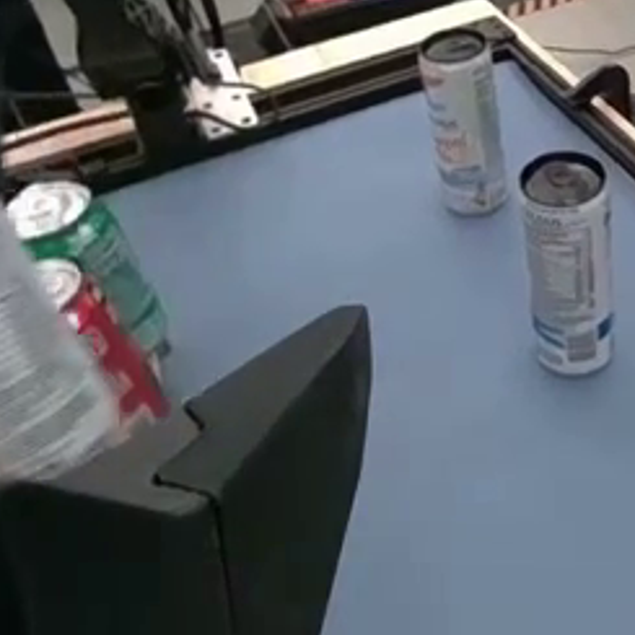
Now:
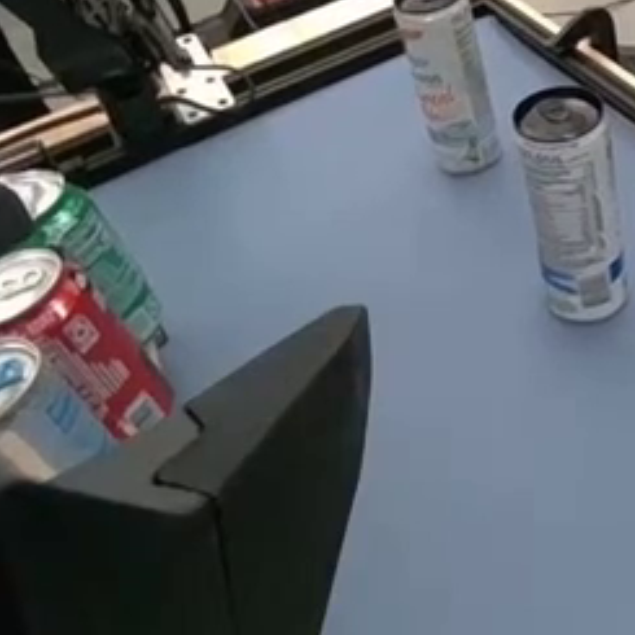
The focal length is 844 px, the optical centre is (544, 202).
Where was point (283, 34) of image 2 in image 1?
[311, 58]
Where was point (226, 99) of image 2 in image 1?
[250, 118]
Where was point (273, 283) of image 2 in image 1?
[275, 305]
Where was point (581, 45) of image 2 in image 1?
[596, 100]
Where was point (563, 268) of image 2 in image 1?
[553, 322]
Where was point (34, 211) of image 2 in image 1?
[60, 221]
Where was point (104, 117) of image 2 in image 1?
[131, 124]
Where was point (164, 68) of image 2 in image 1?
[194, 82]
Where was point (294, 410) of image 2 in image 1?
on the gripper
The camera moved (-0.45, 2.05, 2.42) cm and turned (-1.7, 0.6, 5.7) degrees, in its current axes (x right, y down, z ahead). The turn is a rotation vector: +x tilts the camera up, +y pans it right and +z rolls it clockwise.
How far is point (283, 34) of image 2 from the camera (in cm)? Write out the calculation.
Same point in image 1: (311, 58)
Lens distortion: small
Corrected for the turn = (311, 58) rotated by (1.7, -0.6, -5.7) degrees = (286, 56)
Disparity in y = 56 − 34 = 22 px
Pixels from centre = 56 − 202 = -146 px
Depth = (focal length × move down − pixels from centre × move ahead) ÷ disparity = (844 × 2.05 − (-146) × 2.42) ÷ 22 = (1730.2 − (-353.32)) ÷ 22 = 2083.52 ÷ 22 = 94.7 cm
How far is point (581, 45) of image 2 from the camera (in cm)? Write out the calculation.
Same point in image 1: (596, 100)
Lens distortion: small
Corrected for the turn = (596, 100) rotated by (1.7, -0.6, -5.7) degrees = (576, 70)
Disparity in y = 70 − 45 = 25 px
Pixels from centre = 70 − 202 = -132 px
Depth = (focal length × move down − pixels from centre × move ahead) ÷ disparity = (844 × 2.05 − (-132) × 2.42) ÷ 25 = (1730.2 − (-319.44)) ÷ 25 = 2049.64 ÷ 25 = 82.0 cm
